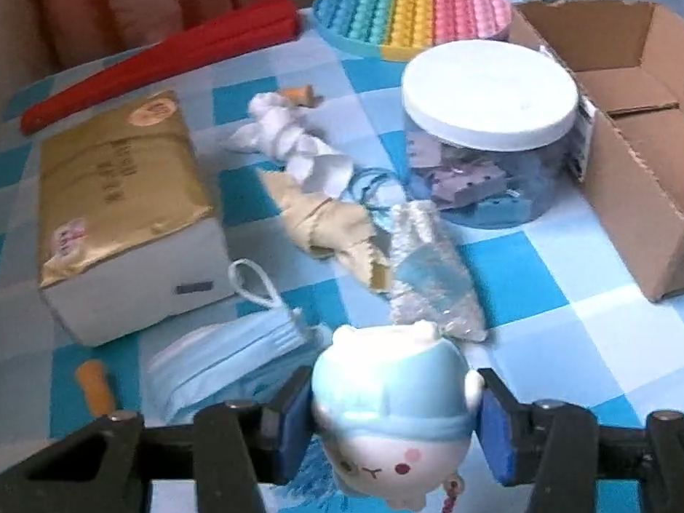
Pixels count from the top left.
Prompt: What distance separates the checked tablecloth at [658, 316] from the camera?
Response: about 25.9 centimeters

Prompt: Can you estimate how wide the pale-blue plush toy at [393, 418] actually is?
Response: about 4.0 centimeters

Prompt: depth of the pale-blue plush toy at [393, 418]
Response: about 11.7 centimeters

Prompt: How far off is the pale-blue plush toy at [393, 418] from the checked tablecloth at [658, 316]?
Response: about 19.7 centimeters

